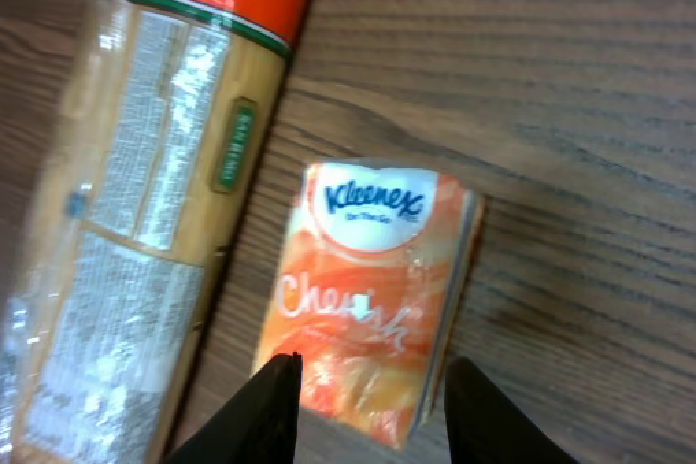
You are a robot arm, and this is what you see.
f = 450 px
The gripper is lined up with the package at (384, 222) once it moves 0.002m to the right and 0.021m up.
Along the tool axis, the package at (384, 222) sits beyond the tool tip by 0.034m.
